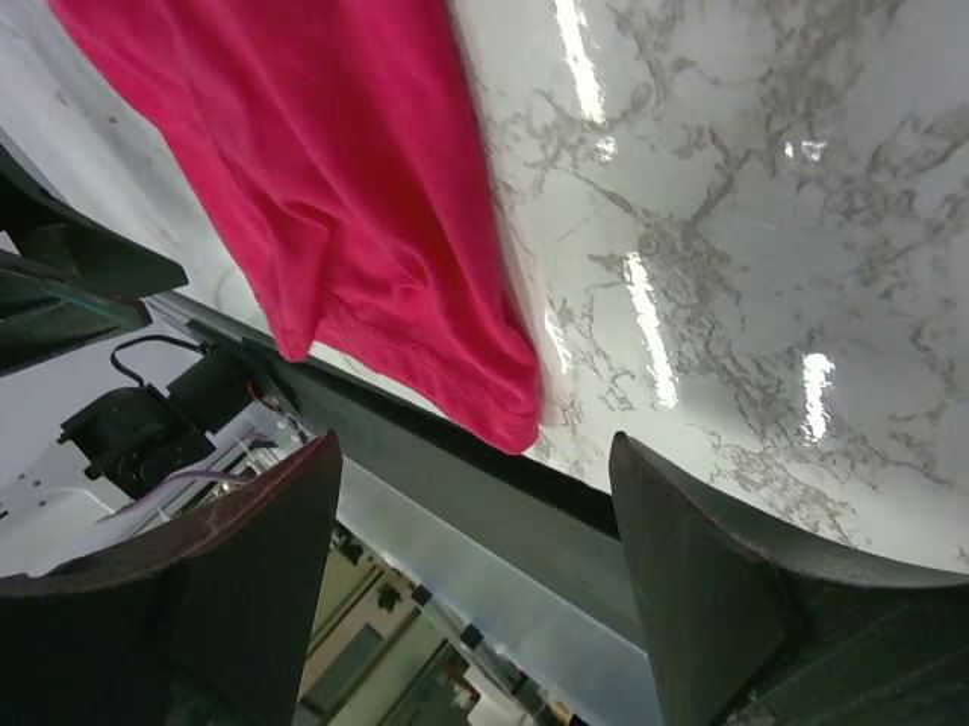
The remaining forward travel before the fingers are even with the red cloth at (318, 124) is 5 cm.
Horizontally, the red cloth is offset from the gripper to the left.
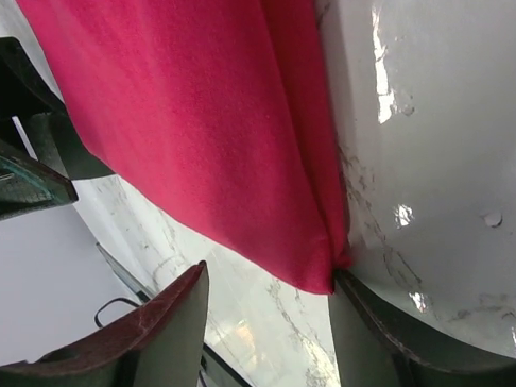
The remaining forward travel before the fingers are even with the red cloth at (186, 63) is 1 cm.
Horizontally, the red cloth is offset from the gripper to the left.
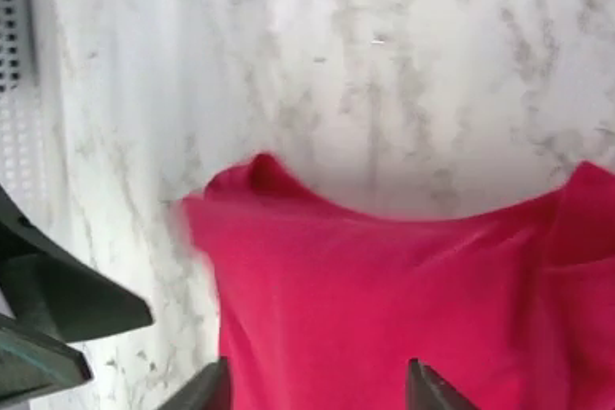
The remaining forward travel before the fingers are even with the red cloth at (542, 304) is 3 cm.
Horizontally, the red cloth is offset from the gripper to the right.
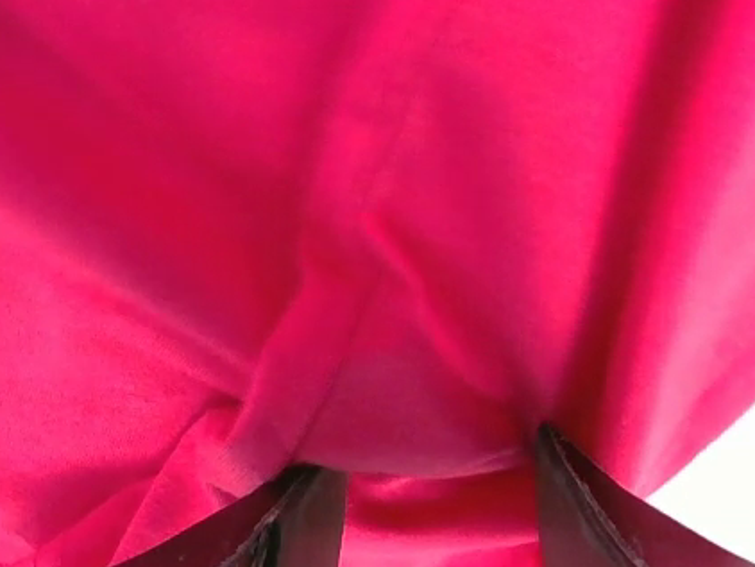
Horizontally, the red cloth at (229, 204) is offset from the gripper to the left.
